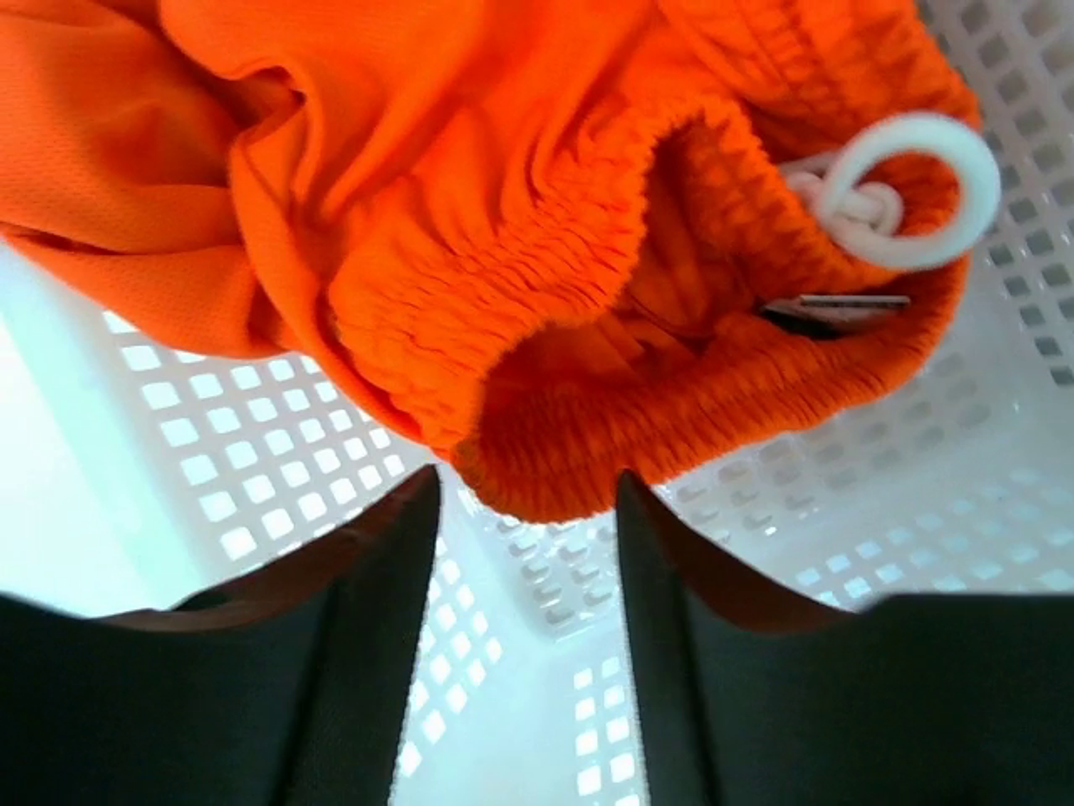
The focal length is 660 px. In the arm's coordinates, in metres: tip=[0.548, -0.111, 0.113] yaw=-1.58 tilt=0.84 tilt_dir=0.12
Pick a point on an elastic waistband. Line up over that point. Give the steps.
Elastic waistband: pixel (554, 420)
Where the gripper would land: (545, 466)
Gap right in the picture: about 0.001 m
Gap up in the picture: about 0.011 m
Picture right, in the arm's axes = (cos(yaw), sin(yaw)) = (cos(-1.58), sin(-1.58)) = (-0.009, -1.000)
Picture up, in the arm's axes = (-sin(yaw), cos(yaw)) = (1.000, -0.009)
Move = gap right * picture right + gap up * picture up = 0.001 * (-0.009, -1.000) + 0.011 * (1.000, -0.009) = (0.011, -0.001) m
Goal = tip + move = (0.548, -0.111) + (0.011, -0.001) = (0.559, -0.112) m
Length of the move = sqrt(0.011^2 + (-0.001)^2) = 0.011 m
Lined up before moving (within 0.02 m)? 0.011 < 0.02, so yes
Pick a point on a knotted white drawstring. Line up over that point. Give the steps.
Knotted white drawstring: pixel (865, 205)
Where the gripper would land: (545, 466)
Gap right in the picture: about 0.075 m
Gap up in the picture: about 0.063 m
Picture right, in the arm's axes = (cos(yaw), sin(yaw)) = (cos(-1.58), sin(-1.58)) = (-0.009, -1.000)
Picture up, in the arm's axes = (-sin(yaw), cos(yaw)) = (1.000, -0.009)
Move = gap right * picture right + gap up * picture up = 0.075 * (-0.009, -1.000) + 0.063 * (1.000, -0.009) = (0.062, -0.076) m
Goal = tip + move = (0.548, -0.111) + (0.062, -0.076) = (0.610, -0.187) m
Length of the move = sqrt(0.062^2 + (-0.076)^2) = 0.098 m
Lined up before moving (within 0.02 m)? 0.098 >= 0.02, so no
